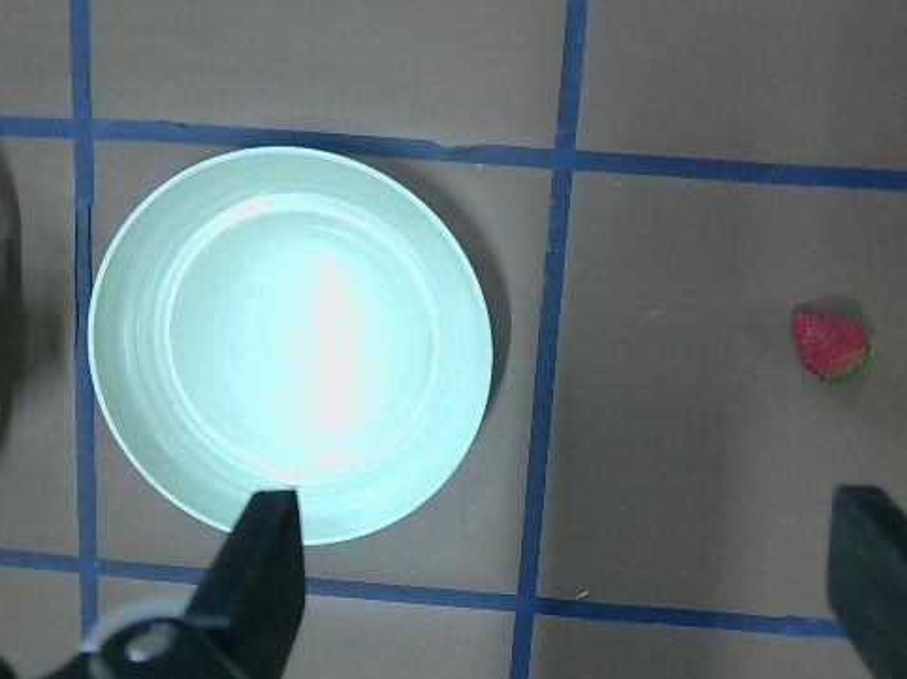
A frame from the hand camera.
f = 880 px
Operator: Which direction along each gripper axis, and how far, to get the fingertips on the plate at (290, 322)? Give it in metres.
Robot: Move 0.122m left, 0.033m down and 0.277m forward.
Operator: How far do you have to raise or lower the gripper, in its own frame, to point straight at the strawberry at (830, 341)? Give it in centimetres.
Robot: It's 3.4cm down in the gripper's frame.
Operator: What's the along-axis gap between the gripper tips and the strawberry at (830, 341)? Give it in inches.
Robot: Roughly 10.0in.
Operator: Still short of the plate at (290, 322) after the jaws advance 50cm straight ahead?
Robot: No.
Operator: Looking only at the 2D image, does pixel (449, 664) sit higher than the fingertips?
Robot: No.
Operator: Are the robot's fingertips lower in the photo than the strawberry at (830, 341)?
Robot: Yes.
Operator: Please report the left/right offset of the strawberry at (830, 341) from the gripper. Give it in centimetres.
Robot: It comes to 13.7cm right.
